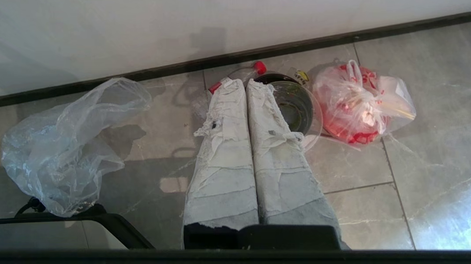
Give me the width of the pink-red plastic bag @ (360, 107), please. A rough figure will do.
0.19 m.
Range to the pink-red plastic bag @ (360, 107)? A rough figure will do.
0.61 m.
